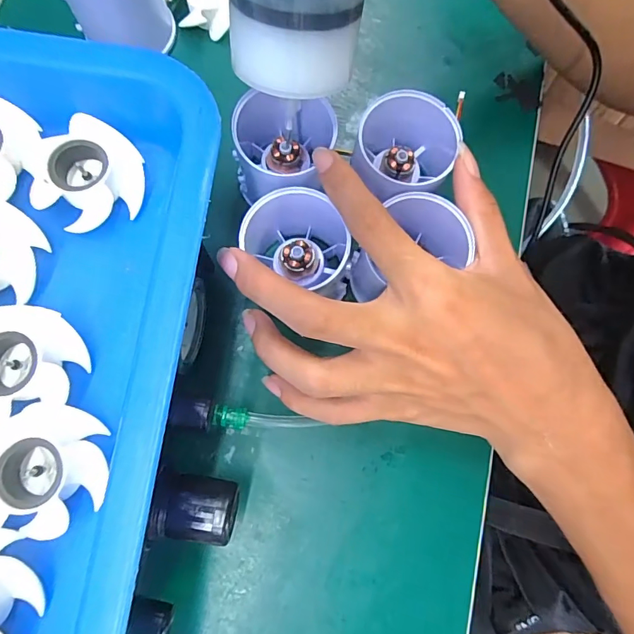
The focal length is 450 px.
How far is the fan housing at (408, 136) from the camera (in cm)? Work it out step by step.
Edges: (406, 89), (406, 192)
Actual size ≈ 5.5 cm
Size in pixels = 192 - 89 = 103 px
Depth = focal length · actual size / size in pixels = 450 · 5.5 / 103 = 24.0 cm
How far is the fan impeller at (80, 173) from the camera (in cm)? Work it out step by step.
Edges: (80, 112), (80, 234)
Actual size ≈ 4.9 cm
Size in pixels = 234 - 112 = 122 px
Depth = focal length · actual size / size in pixels = 450 · 4.9 / 122 = 18.1 cm
